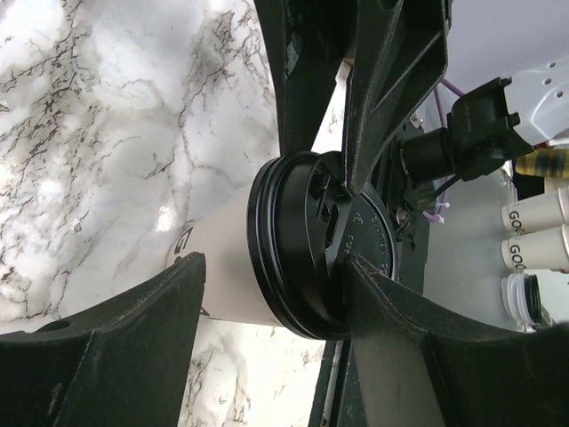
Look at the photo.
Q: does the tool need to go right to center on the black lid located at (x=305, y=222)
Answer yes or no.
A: yes
